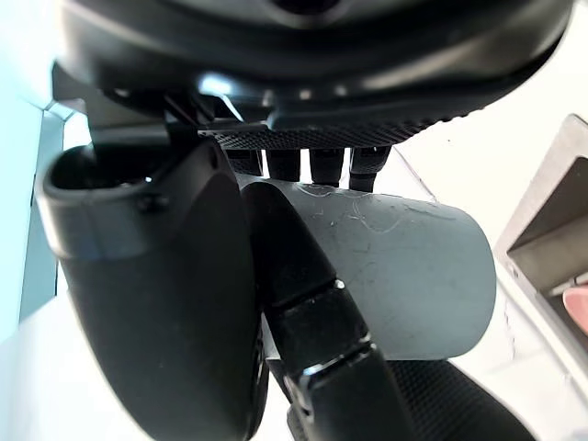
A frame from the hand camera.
Input: How far back from the lens is the spot at pixel (218,275) in millimeters? Digits only.
Output: 58
Input: Give a pixel on the cup, and its distance along the optical axis in millimeters.
Output: (404,277), 96 millimeters
